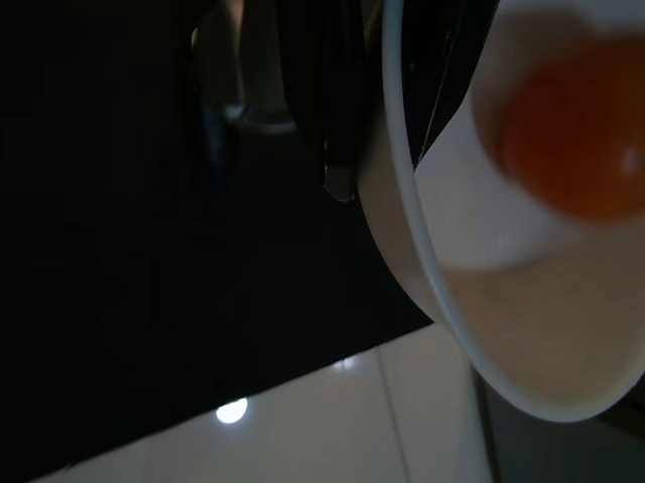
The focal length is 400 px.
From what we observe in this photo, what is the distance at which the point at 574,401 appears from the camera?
3.59 inches

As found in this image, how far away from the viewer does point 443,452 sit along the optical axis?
32.62 inches

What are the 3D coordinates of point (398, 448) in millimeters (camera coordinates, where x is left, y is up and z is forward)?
(-148, -395, 787)

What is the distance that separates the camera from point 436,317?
0.246 ft

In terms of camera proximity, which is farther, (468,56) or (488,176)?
(488,176)

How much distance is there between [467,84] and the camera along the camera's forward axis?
74 mm

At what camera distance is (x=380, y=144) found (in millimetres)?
67

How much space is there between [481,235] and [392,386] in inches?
26.58

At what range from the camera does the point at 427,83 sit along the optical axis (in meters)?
0.069

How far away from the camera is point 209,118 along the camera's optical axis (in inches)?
19.83

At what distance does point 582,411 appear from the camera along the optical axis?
9.0cm

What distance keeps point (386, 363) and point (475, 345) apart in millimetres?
692

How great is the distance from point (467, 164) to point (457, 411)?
0.815m

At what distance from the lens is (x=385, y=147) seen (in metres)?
0.065

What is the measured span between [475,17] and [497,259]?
0.302 feet

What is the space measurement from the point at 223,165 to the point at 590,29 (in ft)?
1.477

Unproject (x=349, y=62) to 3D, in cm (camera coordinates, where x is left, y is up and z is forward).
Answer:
(-0.4, 3.0, 6.5)

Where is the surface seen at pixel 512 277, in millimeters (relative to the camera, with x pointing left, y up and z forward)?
(-64, -10, 136)

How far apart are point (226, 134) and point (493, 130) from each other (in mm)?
436

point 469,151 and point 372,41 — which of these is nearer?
point 372,41

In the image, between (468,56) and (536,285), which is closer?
(468,56)
